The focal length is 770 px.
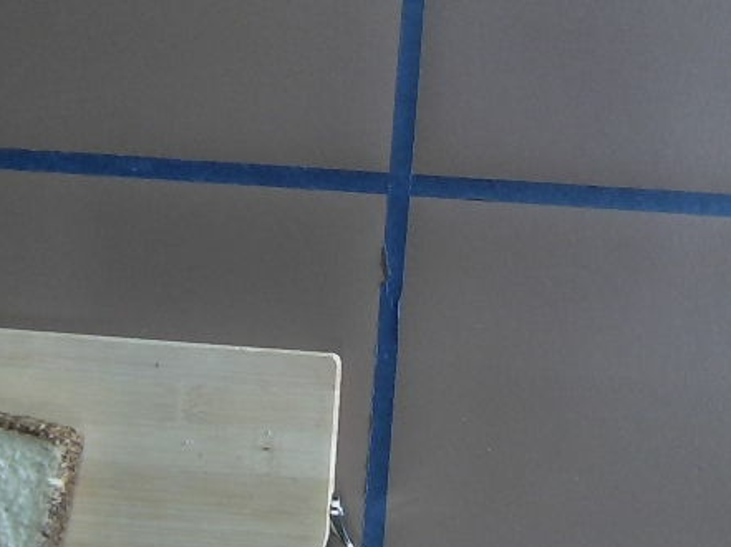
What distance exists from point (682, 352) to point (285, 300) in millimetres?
184

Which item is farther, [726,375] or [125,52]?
[125,52]

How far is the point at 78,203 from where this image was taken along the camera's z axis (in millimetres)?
368

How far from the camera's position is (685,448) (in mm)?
342

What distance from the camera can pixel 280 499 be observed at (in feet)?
1.115

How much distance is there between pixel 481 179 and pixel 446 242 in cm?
3.3

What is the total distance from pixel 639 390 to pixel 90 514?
0.838ft

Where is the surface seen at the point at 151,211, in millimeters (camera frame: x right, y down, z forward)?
(-100, -29, 365)

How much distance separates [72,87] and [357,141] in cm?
13.7

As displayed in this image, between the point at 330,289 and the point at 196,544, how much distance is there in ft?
0.427

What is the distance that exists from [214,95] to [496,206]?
14.1 centimetres

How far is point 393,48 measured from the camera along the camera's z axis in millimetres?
359

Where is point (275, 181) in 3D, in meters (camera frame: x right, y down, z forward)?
(-0.041, -0.043, 0.361)

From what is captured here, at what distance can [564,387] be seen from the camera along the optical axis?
1.138 ft

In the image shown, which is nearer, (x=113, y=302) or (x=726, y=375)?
(x=726, y=375)

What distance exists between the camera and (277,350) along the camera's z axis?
345 millimetres

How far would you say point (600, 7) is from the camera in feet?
1.159

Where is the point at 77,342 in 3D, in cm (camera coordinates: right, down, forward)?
(-13.0, 3.1, 35.1)

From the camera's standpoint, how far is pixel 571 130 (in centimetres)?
35.2

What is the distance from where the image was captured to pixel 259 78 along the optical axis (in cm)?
36.4
